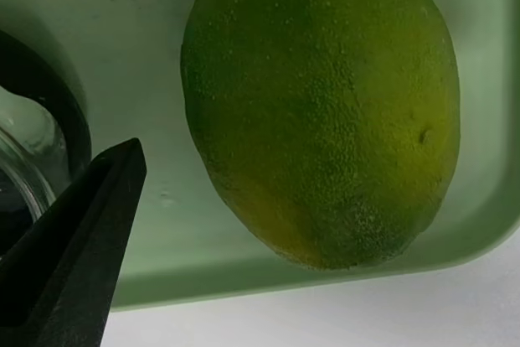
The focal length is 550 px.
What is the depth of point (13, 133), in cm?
12.4
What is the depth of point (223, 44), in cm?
10.4
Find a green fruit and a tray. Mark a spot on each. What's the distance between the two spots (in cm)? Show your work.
Green fruit: pixel (322, 100), depth ≈ 10.0 cm
Tray: pixel (285, 288), depth ≈ 20.9 cm
Offset across the image ≈ 5.6 cm
Depth offset = 20.9 - 10.0 = 10.9 cm
Distance = sqrt(offset across the image^2 + depth offset^2) = sqrt(5.6^2 + 10.9^2) = 12.3 cm
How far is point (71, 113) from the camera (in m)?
0.151
